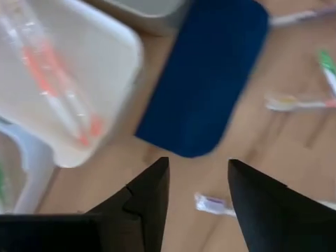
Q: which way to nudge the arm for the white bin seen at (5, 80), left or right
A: left
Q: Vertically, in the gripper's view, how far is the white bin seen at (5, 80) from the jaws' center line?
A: up 1.8 cm
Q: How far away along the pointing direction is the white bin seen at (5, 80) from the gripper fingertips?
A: about 16.8 cm
